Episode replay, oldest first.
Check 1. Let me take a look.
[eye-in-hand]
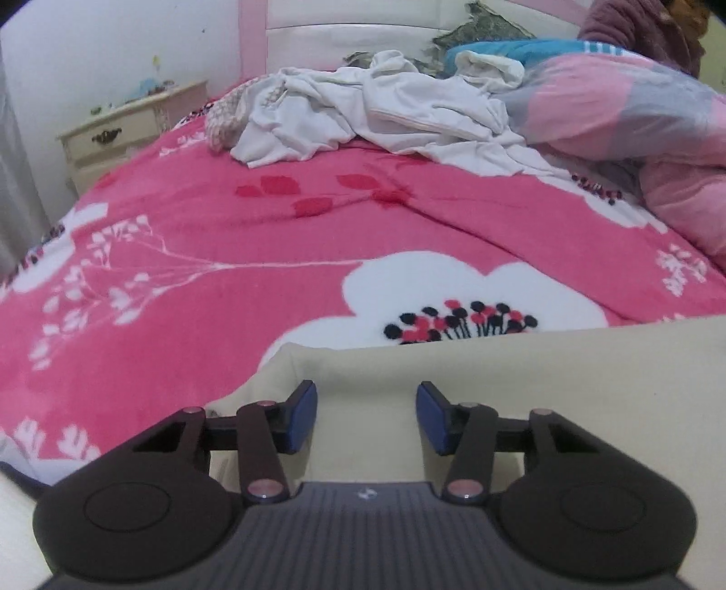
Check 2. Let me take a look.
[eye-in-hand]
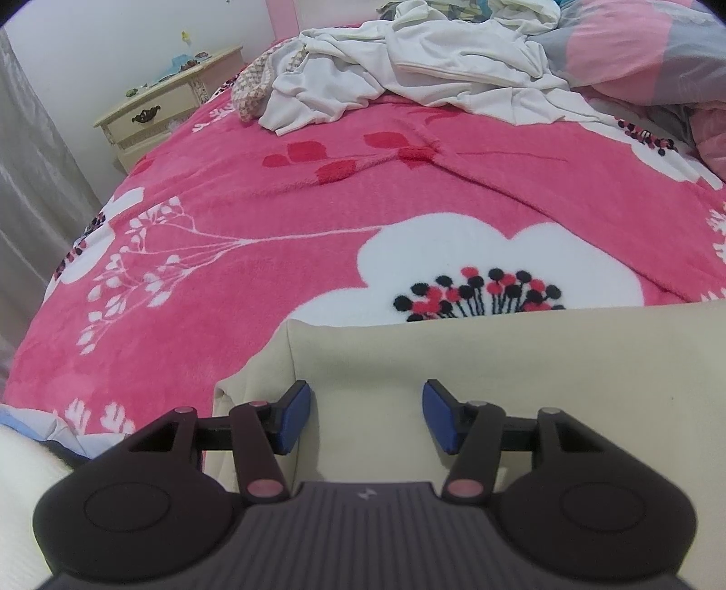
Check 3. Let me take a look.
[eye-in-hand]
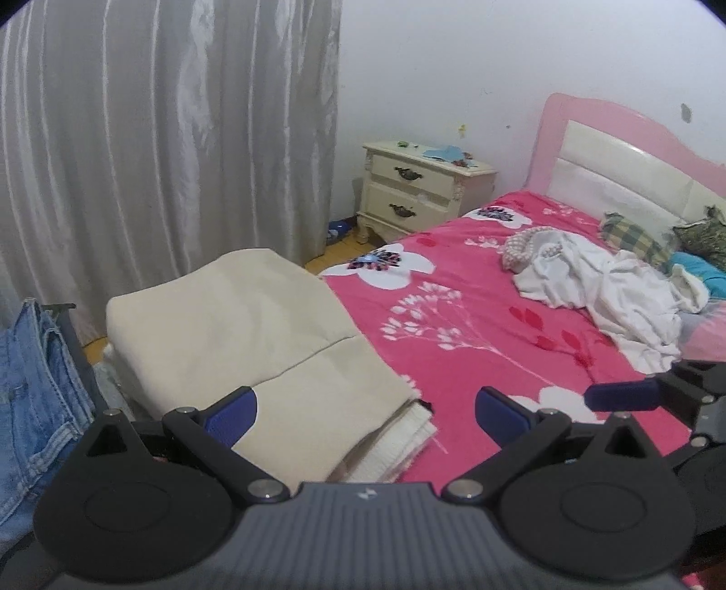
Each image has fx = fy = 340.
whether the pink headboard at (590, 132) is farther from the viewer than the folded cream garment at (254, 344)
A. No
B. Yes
B
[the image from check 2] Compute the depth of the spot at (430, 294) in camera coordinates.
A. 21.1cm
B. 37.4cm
A
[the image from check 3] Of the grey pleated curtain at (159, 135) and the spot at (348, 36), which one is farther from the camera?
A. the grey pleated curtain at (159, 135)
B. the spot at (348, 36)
B
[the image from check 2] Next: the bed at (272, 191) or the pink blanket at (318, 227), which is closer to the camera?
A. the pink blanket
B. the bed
A
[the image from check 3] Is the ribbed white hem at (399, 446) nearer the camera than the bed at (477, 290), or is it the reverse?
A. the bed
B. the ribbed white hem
B
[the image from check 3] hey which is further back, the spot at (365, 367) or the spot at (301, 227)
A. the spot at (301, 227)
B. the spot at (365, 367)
A
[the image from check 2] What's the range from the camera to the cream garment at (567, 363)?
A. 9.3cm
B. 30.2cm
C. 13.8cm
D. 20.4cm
C
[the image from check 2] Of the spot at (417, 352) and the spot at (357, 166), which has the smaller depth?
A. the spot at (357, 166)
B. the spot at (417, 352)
B
